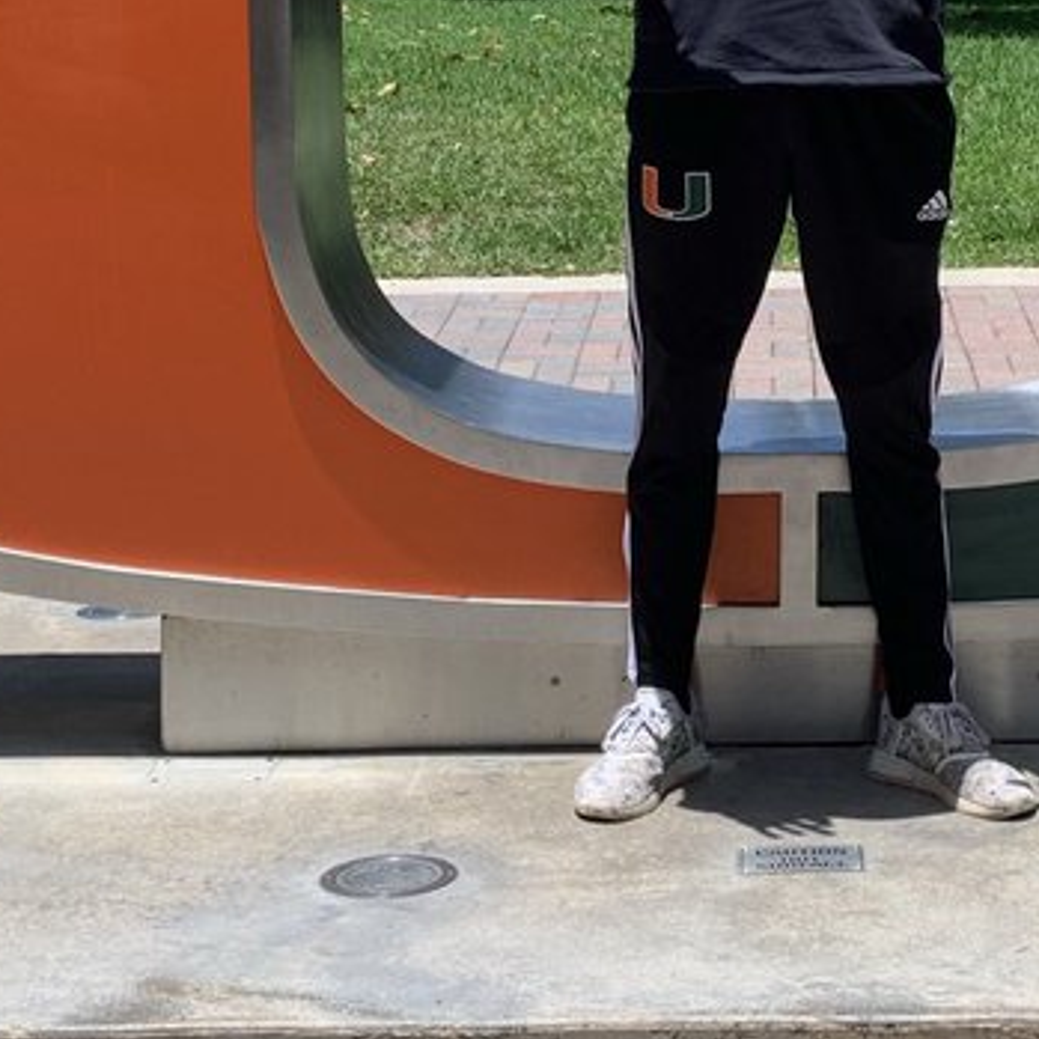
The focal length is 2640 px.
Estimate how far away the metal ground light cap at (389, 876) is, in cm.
385.6
